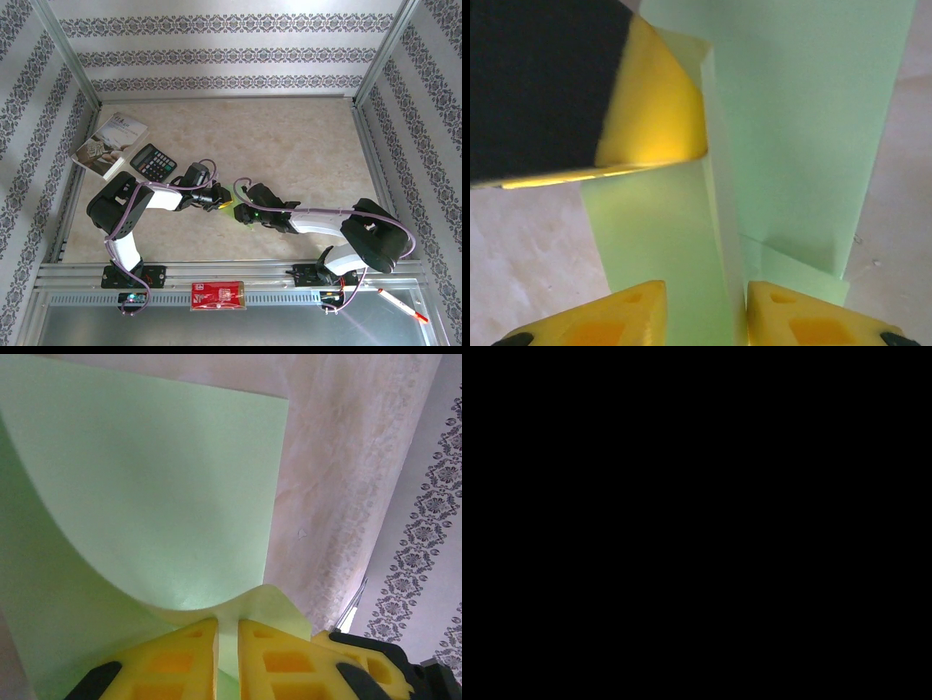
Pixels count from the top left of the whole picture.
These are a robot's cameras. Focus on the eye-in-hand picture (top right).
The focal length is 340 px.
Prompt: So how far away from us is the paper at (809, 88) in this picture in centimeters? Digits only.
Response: 11.1

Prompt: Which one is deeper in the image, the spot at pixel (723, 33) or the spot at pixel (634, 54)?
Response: spot at pixel (723, 33)

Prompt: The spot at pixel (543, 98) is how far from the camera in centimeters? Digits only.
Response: 7.0

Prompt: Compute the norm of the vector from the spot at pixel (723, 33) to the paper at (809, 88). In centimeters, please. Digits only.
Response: 4.0

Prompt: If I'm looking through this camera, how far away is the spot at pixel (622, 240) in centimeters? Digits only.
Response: 13.6

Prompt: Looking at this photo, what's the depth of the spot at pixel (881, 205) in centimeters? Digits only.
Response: 9.8

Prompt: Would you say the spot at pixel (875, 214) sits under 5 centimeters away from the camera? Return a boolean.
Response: false

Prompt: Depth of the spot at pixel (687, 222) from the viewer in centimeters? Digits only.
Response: 12.3

